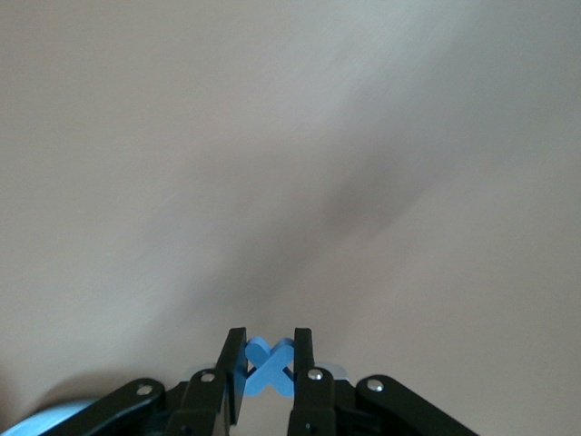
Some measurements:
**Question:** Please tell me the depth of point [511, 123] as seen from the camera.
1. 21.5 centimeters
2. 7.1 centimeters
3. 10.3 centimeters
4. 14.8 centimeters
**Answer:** 1

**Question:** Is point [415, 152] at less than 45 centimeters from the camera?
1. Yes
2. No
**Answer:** 1

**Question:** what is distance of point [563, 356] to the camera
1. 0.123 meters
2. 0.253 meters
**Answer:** 2

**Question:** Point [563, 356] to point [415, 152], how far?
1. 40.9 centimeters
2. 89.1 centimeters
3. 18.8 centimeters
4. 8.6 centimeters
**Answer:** 3

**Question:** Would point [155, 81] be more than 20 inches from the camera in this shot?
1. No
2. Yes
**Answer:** 1

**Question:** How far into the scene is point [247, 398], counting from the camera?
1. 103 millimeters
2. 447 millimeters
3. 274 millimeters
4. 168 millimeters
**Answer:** 3

